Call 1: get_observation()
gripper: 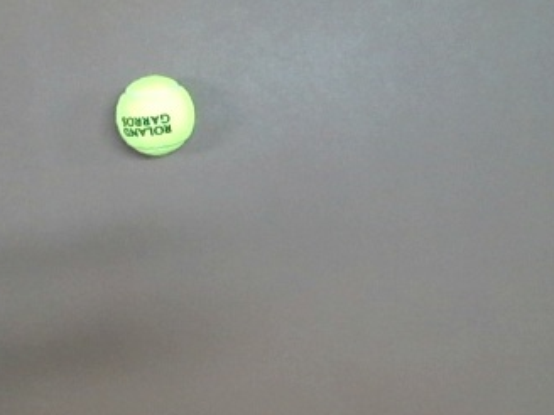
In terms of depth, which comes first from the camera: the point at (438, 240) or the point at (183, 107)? The point at (183, 107)
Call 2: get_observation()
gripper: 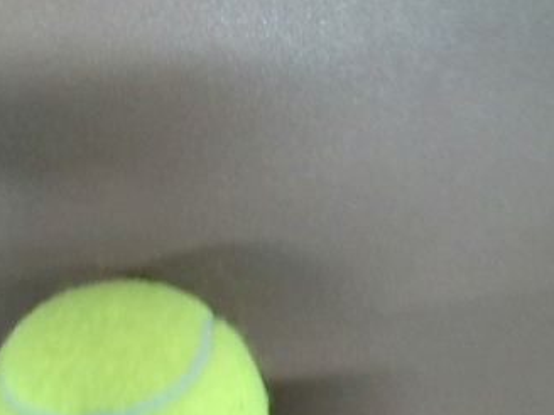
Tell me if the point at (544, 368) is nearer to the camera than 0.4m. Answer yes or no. Yes
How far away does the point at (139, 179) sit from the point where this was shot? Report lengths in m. About 0.169m
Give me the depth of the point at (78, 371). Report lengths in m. About 0.125m
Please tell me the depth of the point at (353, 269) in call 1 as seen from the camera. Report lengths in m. About 0.638m
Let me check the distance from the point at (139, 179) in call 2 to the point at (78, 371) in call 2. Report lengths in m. About 0.060m
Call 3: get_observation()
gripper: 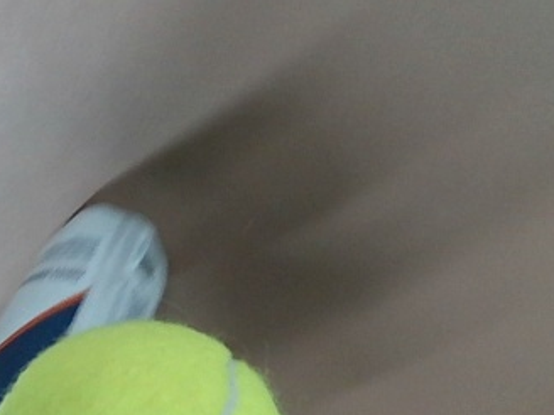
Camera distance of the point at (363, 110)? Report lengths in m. About 0.343m
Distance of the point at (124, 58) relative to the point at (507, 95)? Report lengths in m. About 0.190m
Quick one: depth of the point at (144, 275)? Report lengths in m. About 0.359m
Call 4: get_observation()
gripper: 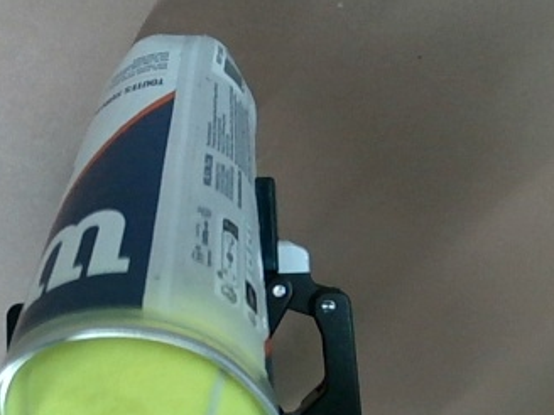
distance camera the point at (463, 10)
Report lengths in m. About 0.328m
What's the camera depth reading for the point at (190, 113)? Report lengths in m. About 0.241m
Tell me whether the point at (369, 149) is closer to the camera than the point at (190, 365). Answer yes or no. No
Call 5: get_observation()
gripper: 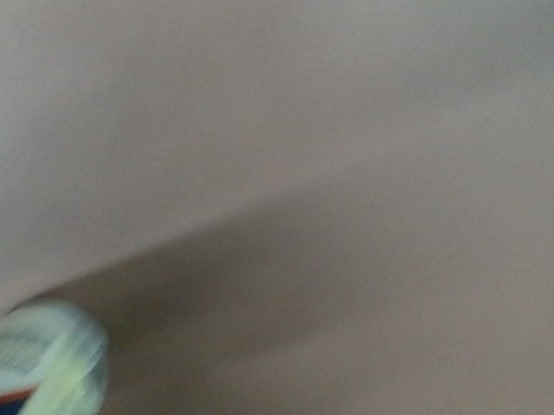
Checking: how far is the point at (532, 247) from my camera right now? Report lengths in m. About 0.339m
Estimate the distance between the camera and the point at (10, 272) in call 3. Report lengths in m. About 0.416m
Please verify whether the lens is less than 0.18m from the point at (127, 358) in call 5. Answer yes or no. No
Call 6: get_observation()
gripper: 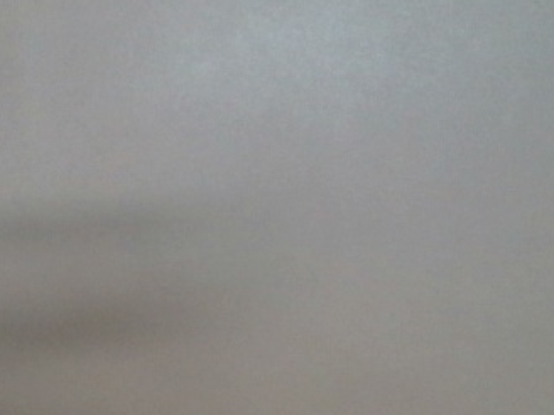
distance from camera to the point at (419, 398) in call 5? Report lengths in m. About 0.373m
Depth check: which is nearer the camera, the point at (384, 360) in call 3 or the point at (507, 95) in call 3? The point at (507, 95) in call 3
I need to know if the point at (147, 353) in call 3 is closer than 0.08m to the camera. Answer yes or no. No
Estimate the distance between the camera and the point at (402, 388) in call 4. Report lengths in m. About 0.470m
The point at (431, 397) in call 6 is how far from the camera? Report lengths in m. About 0.677m
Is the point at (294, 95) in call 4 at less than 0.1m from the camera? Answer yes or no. No
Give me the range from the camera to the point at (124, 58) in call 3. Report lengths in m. About 0.334m
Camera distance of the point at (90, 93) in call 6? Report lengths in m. About 0.593m
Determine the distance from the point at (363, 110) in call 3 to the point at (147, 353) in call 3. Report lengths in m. About 0.232m
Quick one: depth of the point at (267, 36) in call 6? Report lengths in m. About 0.607m
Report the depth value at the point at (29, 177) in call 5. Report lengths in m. About 0.325m
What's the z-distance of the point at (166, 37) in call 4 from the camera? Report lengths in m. About 0.304m
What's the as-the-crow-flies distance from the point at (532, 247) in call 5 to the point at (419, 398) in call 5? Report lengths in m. About 0.104m
